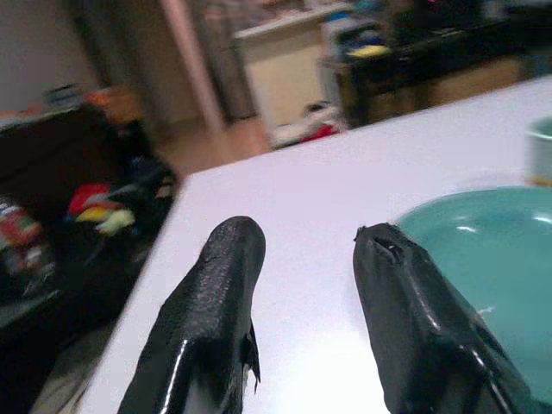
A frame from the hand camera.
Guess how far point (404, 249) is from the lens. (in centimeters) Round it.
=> 8 centimeters.
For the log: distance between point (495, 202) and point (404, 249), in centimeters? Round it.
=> 30 centimeters.
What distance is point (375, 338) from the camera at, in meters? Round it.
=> 0.08 meters.
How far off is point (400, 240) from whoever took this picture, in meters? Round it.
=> 0.08 meters.
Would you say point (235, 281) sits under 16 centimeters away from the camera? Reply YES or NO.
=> YES.
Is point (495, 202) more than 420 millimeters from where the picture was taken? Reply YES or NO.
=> NO.
